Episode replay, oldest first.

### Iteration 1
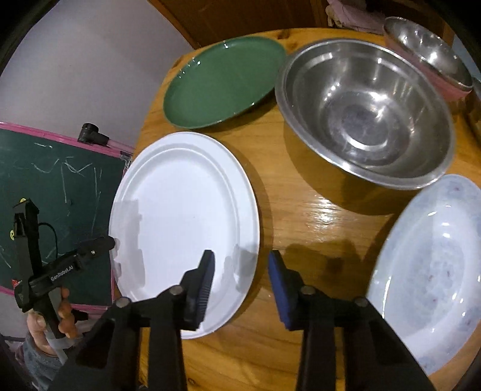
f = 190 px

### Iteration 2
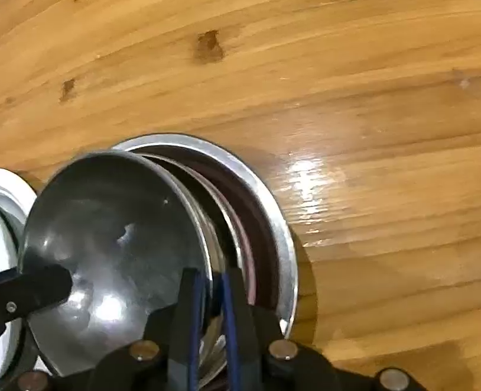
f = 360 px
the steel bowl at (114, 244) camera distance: 0.162 m
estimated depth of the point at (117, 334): 0.150 m
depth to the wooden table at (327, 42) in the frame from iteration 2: 0.228 m
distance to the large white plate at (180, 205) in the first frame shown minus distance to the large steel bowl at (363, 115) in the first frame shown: 0.064 m
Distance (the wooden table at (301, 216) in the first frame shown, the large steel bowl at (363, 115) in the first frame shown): 0.115 m
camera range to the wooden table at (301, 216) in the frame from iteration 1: 0.142 m
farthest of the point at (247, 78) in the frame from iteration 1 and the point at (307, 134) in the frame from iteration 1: the point at (247, 78) in the frame from iteration 1
